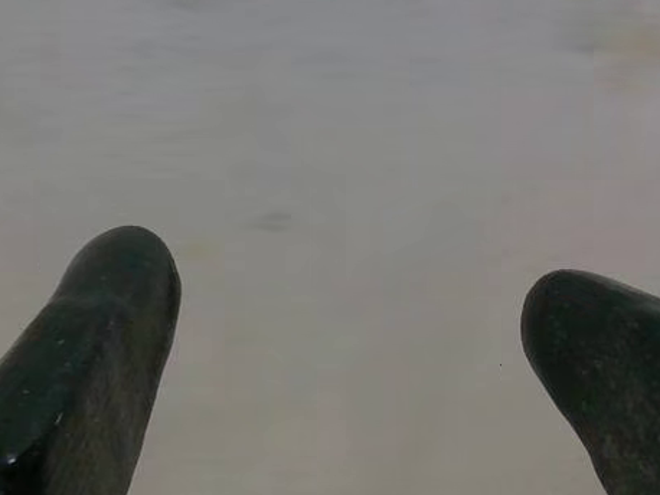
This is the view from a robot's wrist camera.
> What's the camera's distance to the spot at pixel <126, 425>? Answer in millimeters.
Depth: 77 mm.
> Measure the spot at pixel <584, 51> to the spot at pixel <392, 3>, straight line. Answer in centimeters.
It's about 14.7 cm.
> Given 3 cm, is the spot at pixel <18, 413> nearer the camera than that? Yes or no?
No.
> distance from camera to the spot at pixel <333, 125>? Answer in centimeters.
Somewhere near 38.8 cm.
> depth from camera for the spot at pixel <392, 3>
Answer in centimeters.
It's roughly 35.5 cm from the lens.
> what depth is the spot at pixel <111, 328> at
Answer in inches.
The camera is 2.8 in from the spot at pixel <111, 328>.
